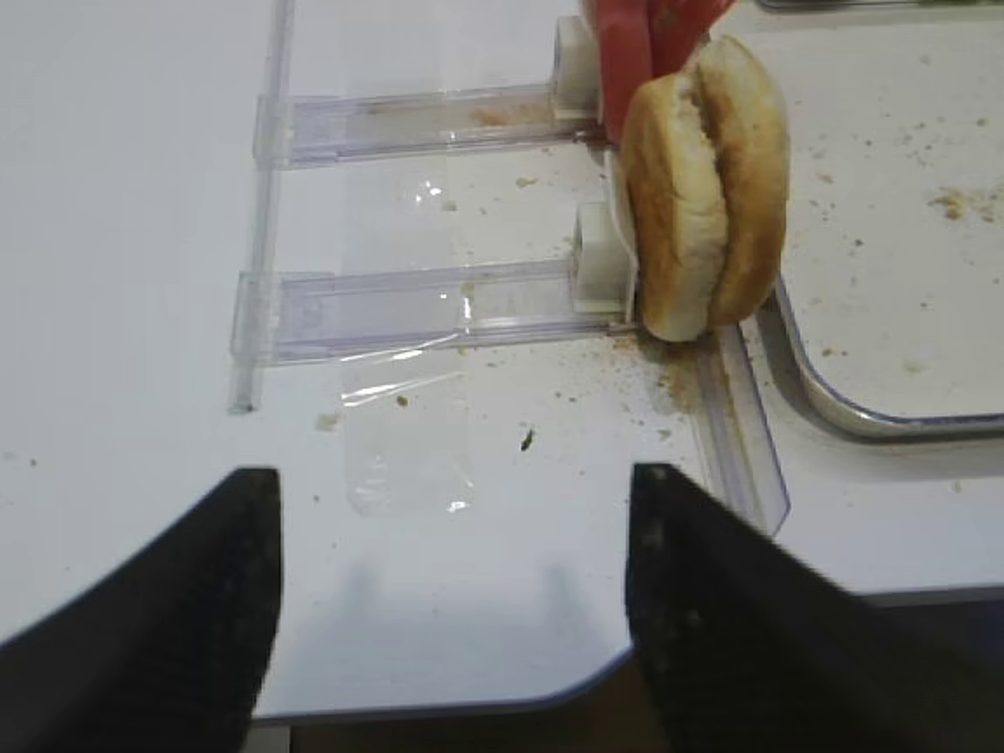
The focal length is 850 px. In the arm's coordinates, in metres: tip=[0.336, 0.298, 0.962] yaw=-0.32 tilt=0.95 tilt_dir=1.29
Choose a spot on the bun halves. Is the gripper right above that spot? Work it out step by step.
Bun halves: pixel (706, 185)
Where the gripper would land: (478, 712)
Offset right in the picture ≈ 0.072 m
Offset up in the picture ≈ 0.127 m
Picture right, in the arm's axes = (cos(yaw), sin(yaw)) = (cos(-0.32), sin(-0.32)) = (0.949, -0.315)
Picture up, in the arm's axes = (-sin(yaw), cos(yaw)) = (0.315, 0.949)
Move = offset right × picture right + offset up × picture up = 0.072 × (0.949, -0.315) + 0.127 × (0.315, 0.949) = (0.108, 0.098) m
Goal = tip + move = (0.336, 0.298) + (0.108, 0.098) = (0.444, 0.396) m
Length of the move = √(0.108² + 0.098²) = 0.146 m
Lined up (within 0.02 m)? 0.146 ≥ 0.02, so no
